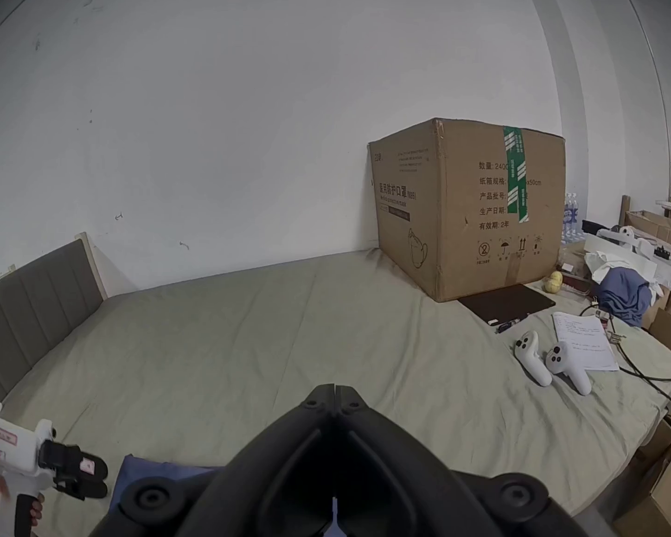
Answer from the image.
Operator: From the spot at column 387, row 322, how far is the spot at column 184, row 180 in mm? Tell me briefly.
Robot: Somewhere around 1042 mm.
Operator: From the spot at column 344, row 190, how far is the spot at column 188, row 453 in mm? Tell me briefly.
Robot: Somewhere around 1108 mm.
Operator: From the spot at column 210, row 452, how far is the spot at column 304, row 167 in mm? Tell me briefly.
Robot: Somewhere around 1074 mm.
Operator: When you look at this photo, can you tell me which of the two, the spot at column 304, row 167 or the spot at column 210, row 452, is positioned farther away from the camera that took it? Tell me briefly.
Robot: The spot at column 304, row 167 is the farther one.
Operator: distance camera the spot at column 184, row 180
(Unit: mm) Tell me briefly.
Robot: Somewhere near 1027 mm.
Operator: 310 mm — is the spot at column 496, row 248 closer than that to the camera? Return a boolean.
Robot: False
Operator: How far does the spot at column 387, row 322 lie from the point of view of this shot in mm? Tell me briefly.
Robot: Roughly 649 mm from the viewpoint.
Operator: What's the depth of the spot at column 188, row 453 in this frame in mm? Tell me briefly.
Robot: 316 mm or so.
